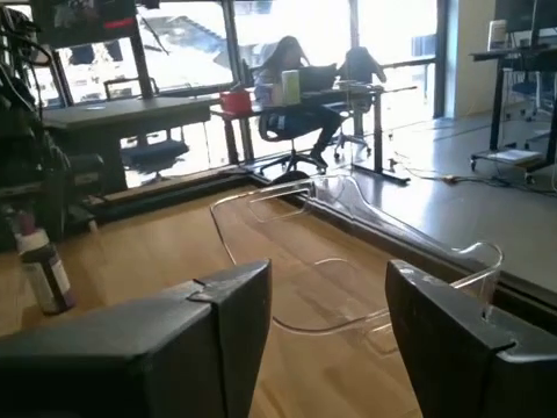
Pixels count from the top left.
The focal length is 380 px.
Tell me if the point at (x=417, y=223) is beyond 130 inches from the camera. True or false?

false

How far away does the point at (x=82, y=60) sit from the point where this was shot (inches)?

120.0 inches

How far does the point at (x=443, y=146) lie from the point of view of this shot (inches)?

154.1 inches

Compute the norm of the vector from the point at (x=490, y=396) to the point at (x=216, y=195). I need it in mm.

725 millimeters

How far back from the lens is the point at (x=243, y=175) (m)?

0.801 meters

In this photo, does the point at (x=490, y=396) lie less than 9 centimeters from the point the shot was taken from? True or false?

true

